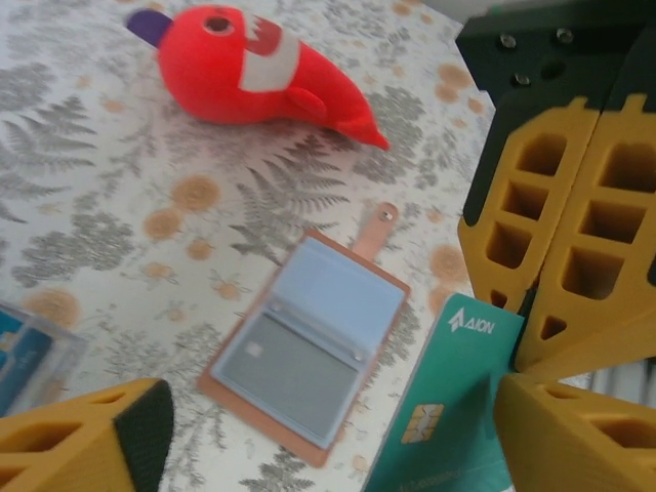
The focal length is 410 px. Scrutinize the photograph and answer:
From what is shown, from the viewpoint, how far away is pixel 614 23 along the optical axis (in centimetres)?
9.4

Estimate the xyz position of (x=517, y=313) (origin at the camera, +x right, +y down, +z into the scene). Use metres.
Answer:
(0.047, 0.016, 0.098)

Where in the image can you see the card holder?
[309,350]

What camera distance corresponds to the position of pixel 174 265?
1.054 ft

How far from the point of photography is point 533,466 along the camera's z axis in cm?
7.7

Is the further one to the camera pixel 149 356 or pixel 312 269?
pixel 312 269

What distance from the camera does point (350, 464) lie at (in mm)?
274

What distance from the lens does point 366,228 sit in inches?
14.72

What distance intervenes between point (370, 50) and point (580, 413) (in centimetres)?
52.0

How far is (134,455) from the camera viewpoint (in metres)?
0.08

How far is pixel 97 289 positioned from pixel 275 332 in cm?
13.7

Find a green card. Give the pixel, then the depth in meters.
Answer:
[451,411], 0.087 meters

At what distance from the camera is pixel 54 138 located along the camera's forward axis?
14.12 inches

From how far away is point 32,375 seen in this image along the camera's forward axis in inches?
10.25

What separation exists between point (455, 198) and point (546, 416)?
362 mm

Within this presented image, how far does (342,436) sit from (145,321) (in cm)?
16.6

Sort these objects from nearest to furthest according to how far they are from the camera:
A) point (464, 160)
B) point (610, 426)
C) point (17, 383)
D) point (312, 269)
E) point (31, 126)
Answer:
point (610, 426)
point (17, 383)
point (312, 269)
point (31, 126)
point (464, 160)

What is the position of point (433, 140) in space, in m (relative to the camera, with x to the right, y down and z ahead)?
(0.122, -0.117, 0.449)

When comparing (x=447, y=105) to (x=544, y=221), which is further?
(x=447, y=105)
